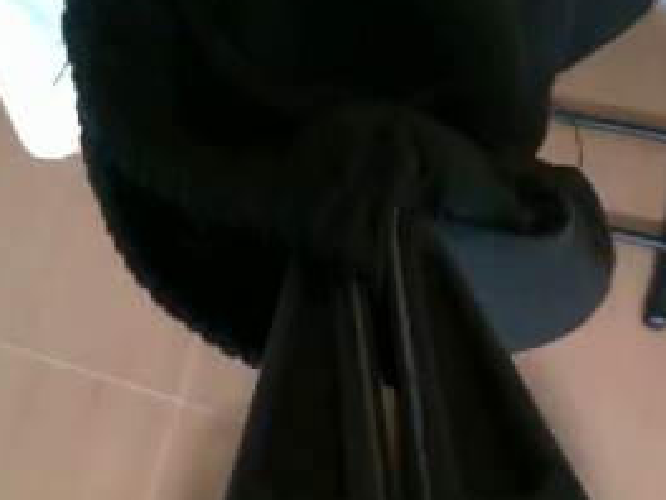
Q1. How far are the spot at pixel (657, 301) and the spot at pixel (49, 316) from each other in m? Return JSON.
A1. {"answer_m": 0.997}

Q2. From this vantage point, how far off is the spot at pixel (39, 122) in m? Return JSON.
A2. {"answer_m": 0.615}

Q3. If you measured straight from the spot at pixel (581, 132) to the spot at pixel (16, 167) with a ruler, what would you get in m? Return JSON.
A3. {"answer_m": 0.998}

